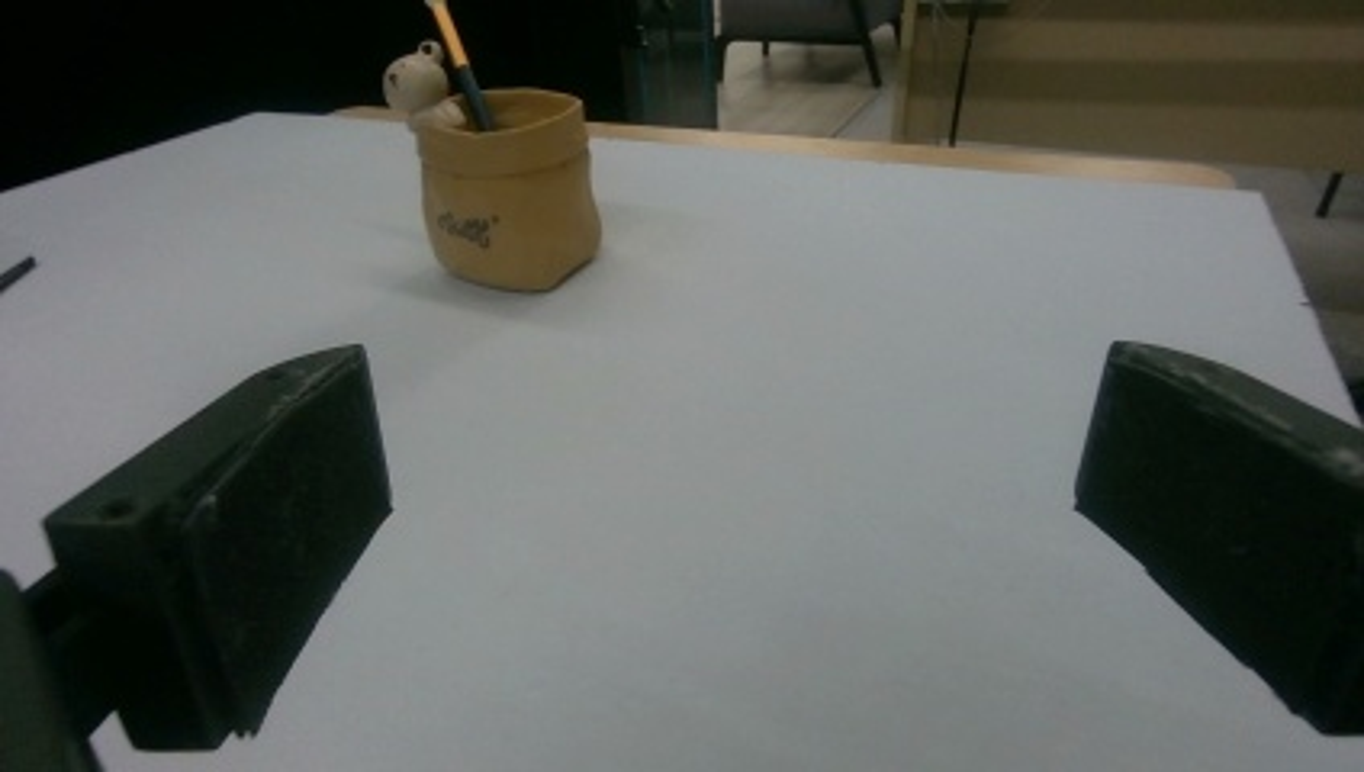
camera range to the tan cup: 31 centimetres
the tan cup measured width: 8 centimetres
